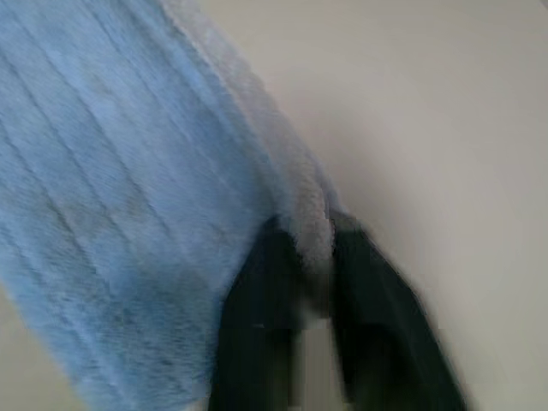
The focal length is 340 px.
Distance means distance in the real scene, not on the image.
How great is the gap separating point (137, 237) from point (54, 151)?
0.038 m

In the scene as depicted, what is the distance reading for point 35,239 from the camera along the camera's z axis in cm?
8.9

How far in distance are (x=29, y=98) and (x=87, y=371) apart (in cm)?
8.5

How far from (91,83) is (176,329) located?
8.3cm

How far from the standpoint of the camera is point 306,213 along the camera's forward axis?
8.0cm

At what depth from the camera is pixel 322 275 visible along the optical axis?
7.2cm

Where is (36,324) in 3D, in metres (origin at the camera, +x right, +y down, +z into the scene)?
(-0.057, 0.029, 0.082)

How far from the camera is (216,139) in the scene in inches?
4.03

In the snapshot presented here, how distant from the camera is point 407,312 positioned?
6.3 centimetres

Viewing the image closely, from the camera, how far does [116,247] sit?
9.2 cm

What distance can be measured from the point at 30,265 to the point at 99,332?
26 millimetres

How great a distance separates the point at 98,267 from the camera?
0.089 meters

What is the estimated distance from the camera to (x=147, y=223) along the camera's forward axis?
9.5 cm

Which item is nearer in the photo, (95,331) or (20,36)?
(95,331)

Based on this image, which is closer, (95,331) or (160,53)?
(95,331)

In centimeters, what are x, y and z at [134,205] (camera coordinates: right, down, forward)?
(-3.9, 0.0, 9.7)

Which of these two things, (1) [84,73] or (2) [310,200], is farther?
(1) [84,73]

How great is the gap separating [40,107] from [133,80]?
3.0cm

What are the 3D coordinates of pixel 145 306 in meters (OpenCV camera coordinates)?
(-0.032, 0.026, 0.087)

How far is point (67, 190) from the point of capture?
0.316ft

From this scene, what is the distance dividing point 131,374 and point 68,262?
3.3cm
